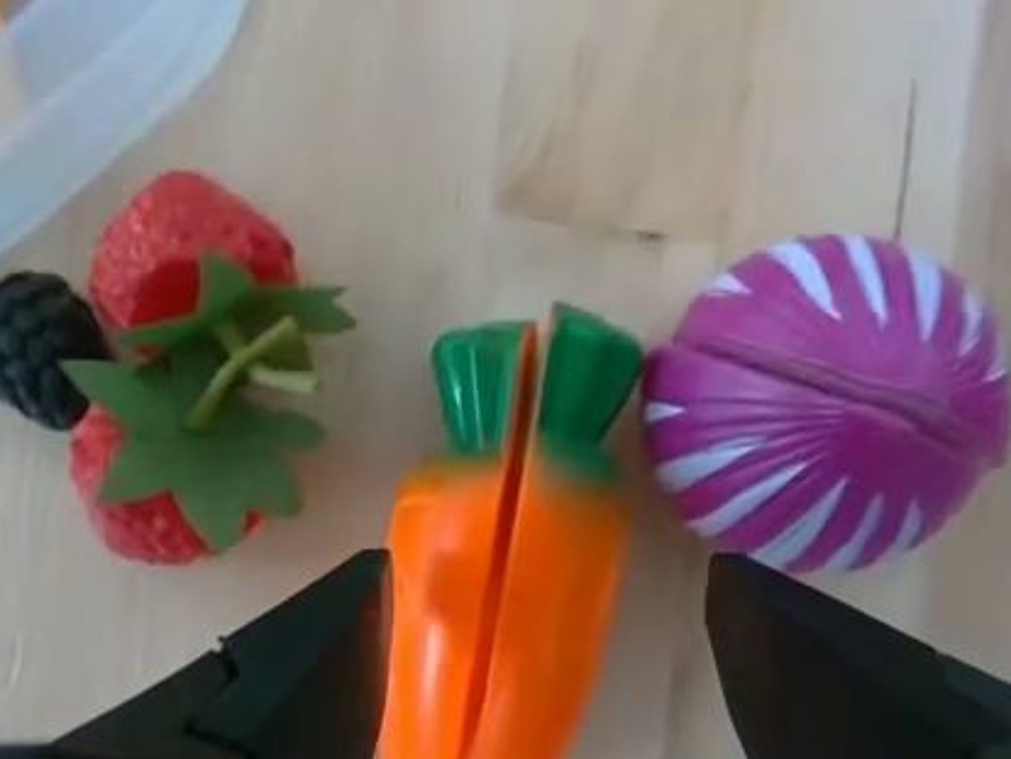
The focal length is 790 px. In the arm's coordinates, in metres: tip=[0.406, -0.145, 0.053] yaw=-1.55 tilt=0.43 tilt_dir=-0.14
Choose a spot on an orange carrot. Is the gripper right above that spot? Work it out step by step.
Orange carrot: pixel (496, 608)
Spot straight below the gripper: (547, 584)
Error right in the picture: about -0.007 m
Error up in the picture: about -0.004 m
Picture right, in the arm's axes = (cos(yaw), sin(yaw)) = (cos(-1.55), sin(-1.55)) = (0.021, -1.000)
Picture up, in the arm's axes = (-sin(yaw), cos(yaw)) = (1.000, 0.021)
Move = error right * picture right + error up * picture up = -0.007 * (0.021, -1.000) + (-0.004) * (1.000, 0.021) = (-0.004, 0.007) m
New position = tip + move = (0.406, -0.145) + (-0.004, 0.007) = (0.402, -0.138) m
Length of the move = sqrt((-0.004)^2 + 0.007^2) = 0.008 m
Lined up (within 0.02 m)? 0.008 < 0.02, so yes
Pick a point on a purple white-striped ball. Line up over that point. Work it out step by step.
Purple white-striped ball: pixel (826, 401)
Spot straight below the gripper: (547, 584)
Error right in the picture: about 0.038 m
Error up in the picture: about 0.025 m
Picture right, in the arm's axes = (cos(yaw), sin(yaw)) = (cos(-1.55), sin(-1.55)) = (0.021, -1.000)
Picture up, in the arm's axes = (-sin(yaw), cos(yaw)) = (1.000, 0.021)
Move = error right * picture right + error up * picture up = 0.038 * (0.021, -1.000) + 0.025 * (1.000, 0.021) = (0.026, -0.037) m
New position = tip + move = (0.406, -0.145) + (0.026, -0.037) = (0.432, -0.182) m
Length of the move = sqrt(0.026^2 + (-0.037)^2) = 0.045 m
Lined up before the move (within 0.02 m)? 0.045 >= 0.02, so no
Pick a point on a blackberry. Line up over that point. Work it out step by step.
Blackberry: pixel (23, 342)
Spot straight below the gripper: (547, 584)
Error right in the picture: about -0.082 m
Error up in the picture: about 0.038 m
Picture right, in the arm's axes = (cos(yaw), sin(yaw)) = (cos(-1.55), sin(-1.55)) = (0.021, -1.000)
Picture up, in the arm's axes = (-sin(yaw), cos(yaw)) = (1.000, 0.021)
Move = error right * picture right + error up * picture up = -0.082 * (0.021, -1.000) + 0.038 * (1.000, 0.021) = (0.036, 0.083) m
New position = tip + move = (0.406, -0.145) + (0.036, 0.083) = (0.442, -0.062) m
Length of the move = sqrt(0.036^2 + 0.083^2) = 0.090 m
Lined up before the move (within 0.02 m)? 0.090 >= 0.02, so no
